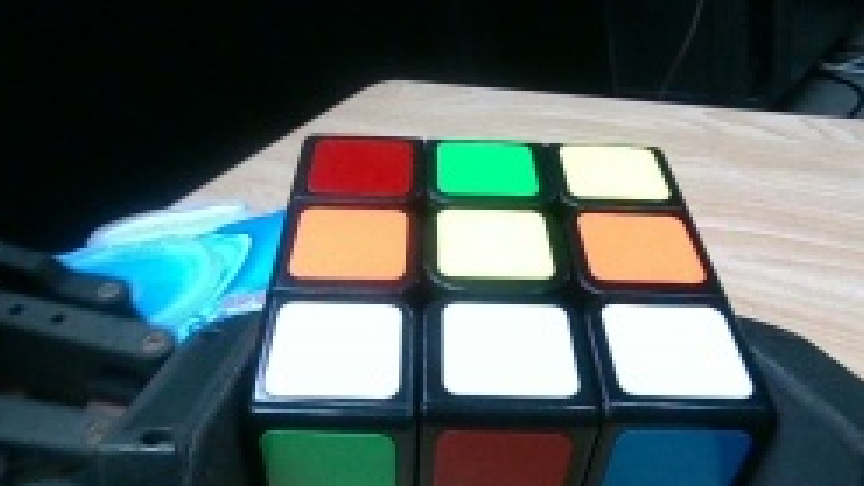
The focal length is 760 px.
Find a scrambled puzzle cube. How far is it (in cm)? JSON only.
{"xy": [512, 414], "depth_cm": 7.1}
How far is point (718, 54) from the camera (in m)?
1.41
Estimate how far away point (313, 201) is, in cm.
9.1
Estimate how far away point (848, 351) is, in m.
0.28
